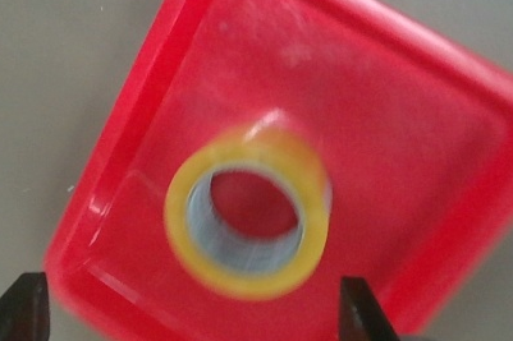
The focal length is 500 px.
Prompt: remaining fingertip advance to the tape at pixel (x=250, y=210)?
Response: 21.6 cm

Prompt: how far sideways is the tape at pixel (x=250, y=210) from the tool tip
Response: right 2.8 cm

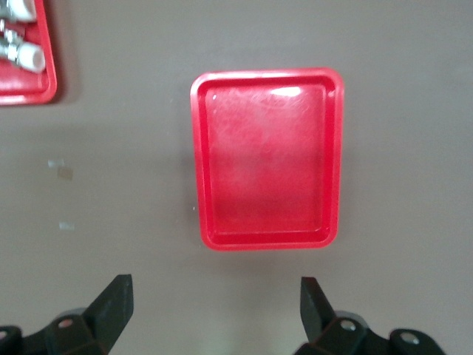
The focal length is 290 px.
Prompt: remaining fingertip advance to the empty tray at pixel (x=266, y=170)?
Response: 39.2 cm

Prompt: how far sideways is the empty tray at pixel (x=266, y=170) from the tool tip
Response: right 6.8 cm

